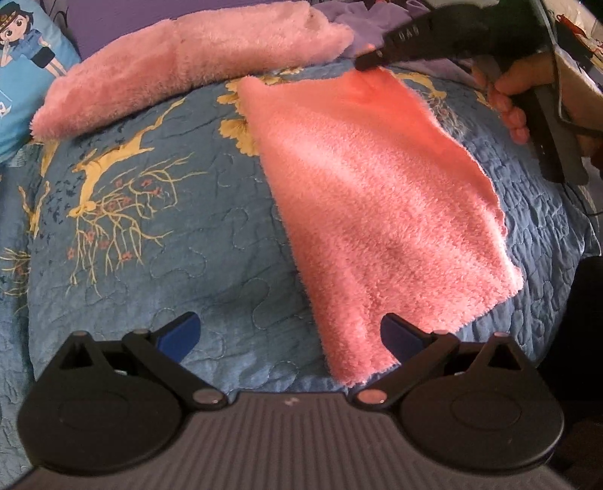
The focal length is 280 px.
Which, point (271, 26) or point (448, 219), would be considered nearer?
point (448, 219)

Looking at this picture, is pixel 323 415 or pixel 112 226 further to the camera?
pixel 112 226

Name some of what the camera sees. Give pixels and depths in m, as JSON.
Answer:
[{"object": "pink towel", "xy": [377, 196], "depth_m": 0.211}, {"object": "fluffy pink pillow", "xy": [189, 64], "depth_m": 0.262}, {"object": "blue quilted bed", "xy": [158, 264], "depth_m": 0.205}]

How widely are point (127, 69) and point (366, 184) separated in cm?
31.0

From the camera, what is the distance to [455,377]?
0.06 meters

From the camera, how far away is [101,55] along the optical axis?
267 mm

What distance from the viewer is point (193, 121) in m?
0.27

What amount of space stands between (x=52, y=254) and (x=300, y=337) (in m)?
0.27

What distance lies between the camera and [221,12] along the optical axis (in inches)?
12.64

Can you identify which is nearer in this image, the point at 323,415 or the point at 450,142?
the point at 323,415

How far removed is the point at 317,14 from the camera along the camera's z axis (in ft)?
1.04

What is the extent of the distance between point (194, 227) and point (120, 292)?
0.273 ft

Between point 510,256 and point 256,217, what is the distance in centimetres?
24.7

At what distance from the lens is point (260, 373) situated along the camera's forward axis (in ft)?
0.57

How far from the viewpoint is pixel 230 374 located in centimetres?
17.4

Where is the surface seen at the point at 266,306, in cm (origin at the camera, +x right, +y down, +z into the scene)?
(-1.7, 4.1, 19.2)

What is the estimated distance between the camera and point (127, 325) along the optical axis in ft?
0.61

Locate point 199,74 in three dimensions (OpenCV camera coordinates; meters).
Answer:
(-0.109, -0.206, 0.277)
